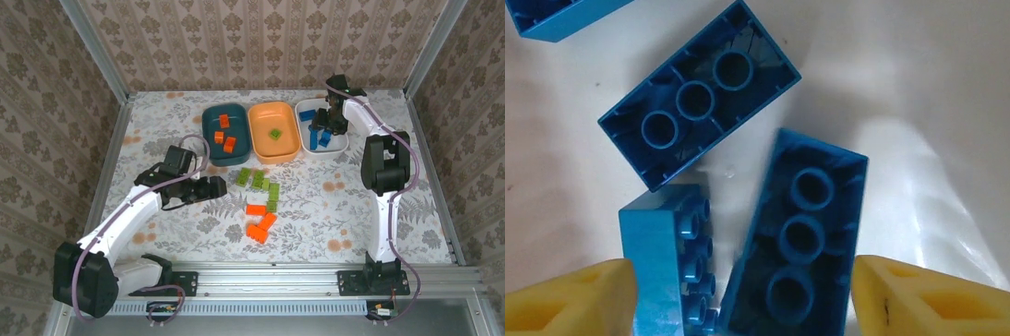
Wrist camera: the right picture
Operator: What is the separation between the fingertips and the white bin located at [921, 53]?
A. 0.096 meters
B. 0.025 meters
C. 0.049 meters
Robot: A. 0.096 meters
